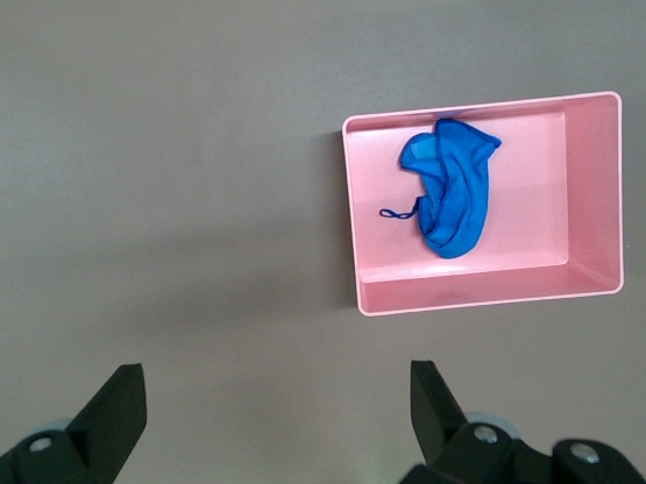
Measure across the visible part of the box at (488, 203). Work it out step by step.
Actual size ~ 33.4 cm
Endpoints: (351, 216), (621, 191)
Size in pixels = sqrt((621 - 351)**2 + (216 - 191)**2) = 271 px
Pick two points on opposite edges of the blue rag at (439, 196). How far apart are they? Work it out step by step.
Actual size ~ 16.5 cm
Endpoints: (424, 240), (465, 125)
Size in pixels = sqrt((465 - 424)**2 + (240 - 125)**2) = 122 px
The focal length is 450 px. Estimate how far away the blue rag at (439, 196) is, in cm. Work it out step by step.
Depth = focal length * actual size / size in pixels = 450 * 16.5 / 122 = 60.9 cm
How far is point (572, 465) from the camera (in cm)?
9.2
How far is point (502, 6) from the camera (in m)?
0.59
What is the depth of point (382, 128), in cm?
61.8
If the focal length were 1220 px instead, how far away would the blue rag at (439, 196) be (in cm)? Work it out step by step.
Depth = focal length * actual size / size in pixels = 1220 * 16.5 / 122 = 165.0 cm
